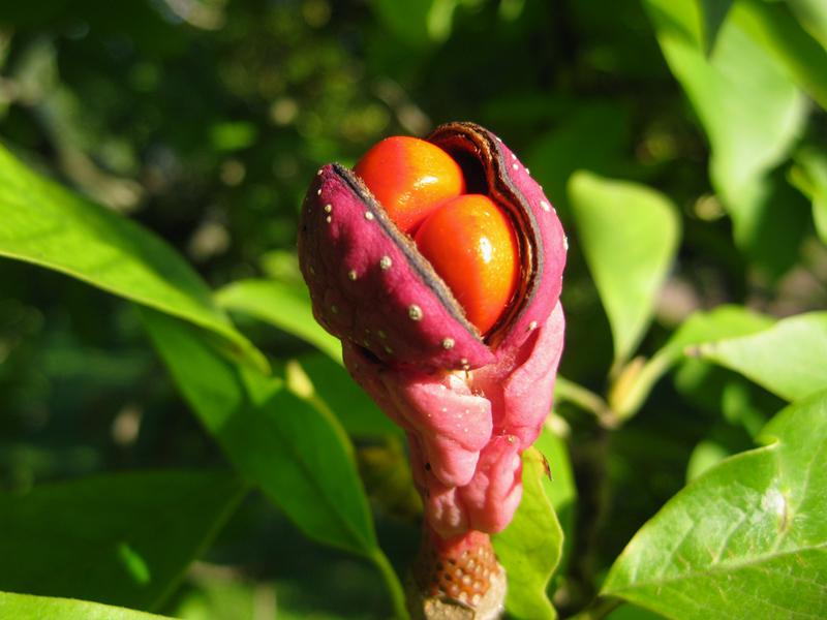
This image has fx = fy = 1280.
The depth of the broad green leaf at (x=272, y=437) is 18 centimeters.
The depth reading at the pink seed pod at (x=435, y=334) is 12 centimeters.
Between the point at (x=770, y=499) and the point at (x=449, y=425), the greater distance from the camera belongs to the point at (x=770, y=499).
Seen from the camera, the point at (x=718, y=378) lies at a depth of 22 centimeters.
